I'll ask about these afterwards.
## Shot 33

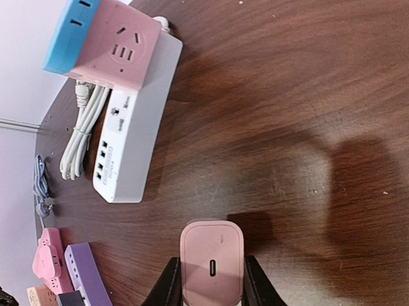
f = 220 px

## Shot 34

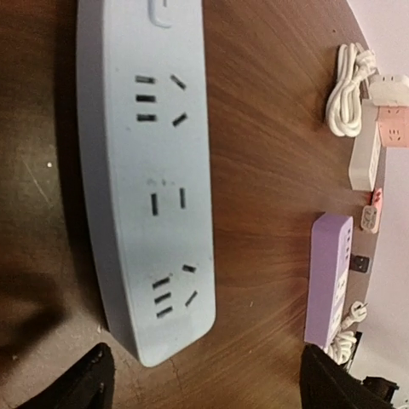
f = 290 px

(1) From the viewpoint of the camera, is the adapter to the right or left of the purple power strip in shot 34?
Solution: Left.
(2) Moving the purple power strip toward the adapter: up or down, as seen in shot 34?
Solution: Up.
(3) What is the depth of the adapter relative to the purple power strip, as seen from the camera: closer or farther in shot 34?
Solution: Closer.
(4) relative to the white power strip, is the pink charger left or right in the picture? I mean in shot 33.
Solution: Right.
